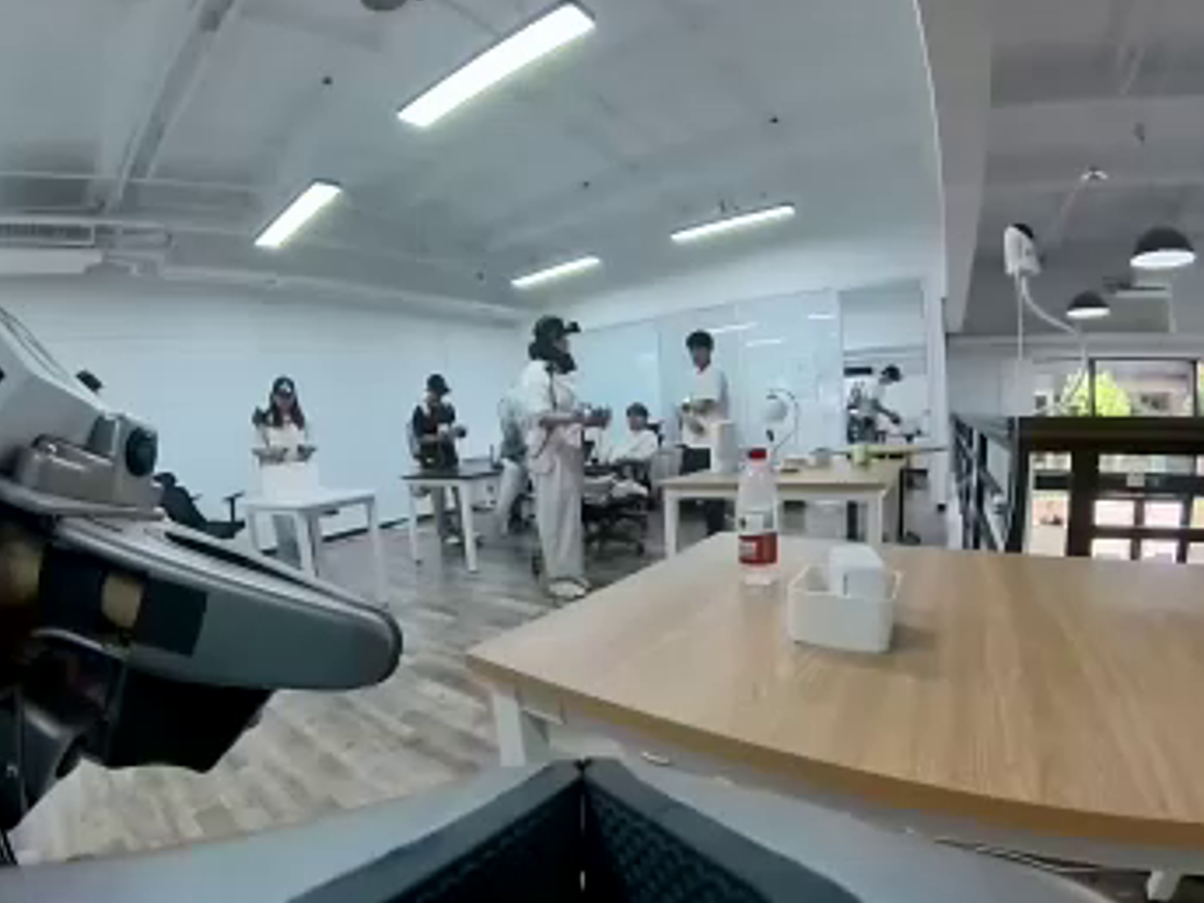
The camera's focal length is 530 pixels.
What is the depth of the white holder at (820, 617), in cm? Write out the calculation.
Physical size ~ 11.8 cm
Opposite edges: (788, 606), (893, 611)
Size in the image = sqrt((893 - 788)**2 + (611 - 606)**2) = 105 px
Depth = focal length * physical size / size in the image = 530 * 11.8 / 105 = 59.6 cm
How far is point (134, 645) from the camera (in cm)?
11.7
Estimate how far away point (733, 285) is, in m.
5.293
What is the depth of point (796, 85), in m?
3.077
